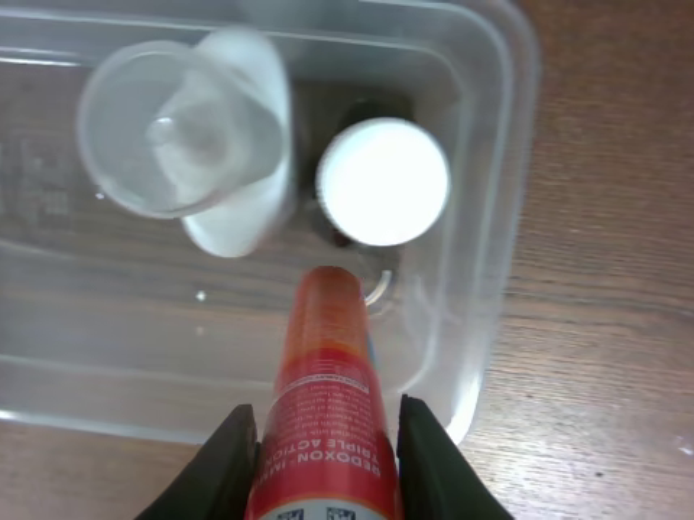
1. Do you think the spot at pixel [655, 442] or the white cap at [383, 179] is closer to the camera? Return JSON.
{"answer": "white cap at [383, 179]"}
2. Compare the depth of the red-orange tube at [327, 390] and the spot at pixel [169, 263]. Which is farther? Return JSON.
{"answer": "spot at pixel [169, 263]"}
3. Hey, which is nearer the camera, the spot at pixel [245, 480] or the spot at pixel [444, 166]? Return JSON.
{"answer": "spot at pixel [245, 480]"}
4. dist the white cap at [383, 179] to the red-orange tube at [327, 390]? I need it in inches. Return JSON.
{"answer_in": 1.9}
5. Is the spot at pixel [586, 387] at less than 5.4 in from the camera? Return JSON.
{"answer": false}
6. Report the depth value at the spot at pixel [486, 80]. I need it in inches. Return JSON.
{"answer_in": 8.5}
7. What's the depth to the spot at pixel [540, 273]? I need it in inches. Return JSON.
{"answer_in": 9.2}
